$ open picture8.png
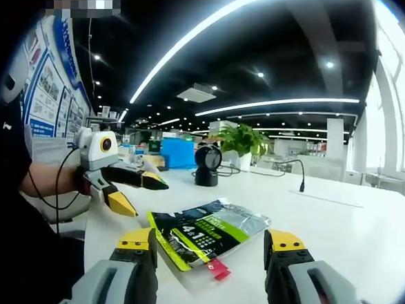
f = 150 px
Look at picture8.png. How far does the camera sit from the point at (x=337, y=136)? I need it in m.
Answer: ~3.30 m
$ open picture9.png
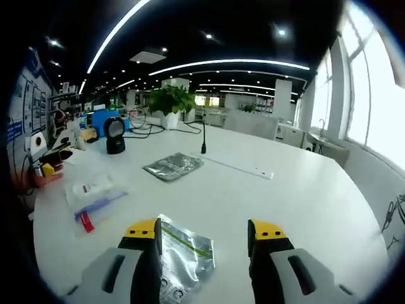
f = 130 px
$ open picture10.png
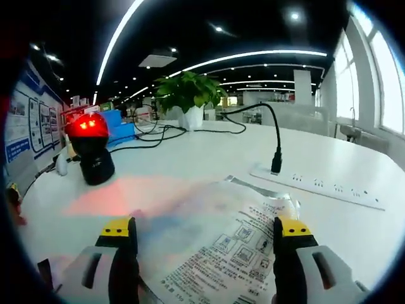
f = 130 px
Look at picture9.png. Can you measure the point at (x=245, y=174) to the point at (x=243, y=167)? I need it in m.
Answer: ~0.05 m
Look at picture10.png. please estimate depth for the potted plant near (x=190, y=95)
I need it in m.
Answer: ~0.57 m
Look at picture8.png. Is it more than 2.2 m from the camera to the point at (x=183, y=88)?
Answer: yes
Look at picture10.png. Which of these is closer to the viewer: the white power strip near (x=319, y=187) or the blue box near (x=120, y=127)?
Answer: the white power strip
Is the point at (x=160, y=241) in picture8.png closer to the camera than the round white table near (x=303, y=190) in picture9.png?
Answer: yes
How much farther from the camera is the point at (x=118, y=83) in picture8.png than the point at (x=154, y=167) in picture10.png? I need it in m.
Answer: 3.45 m
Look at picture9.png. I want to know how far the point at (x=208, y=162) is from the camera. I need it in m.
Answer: ~0.43 m
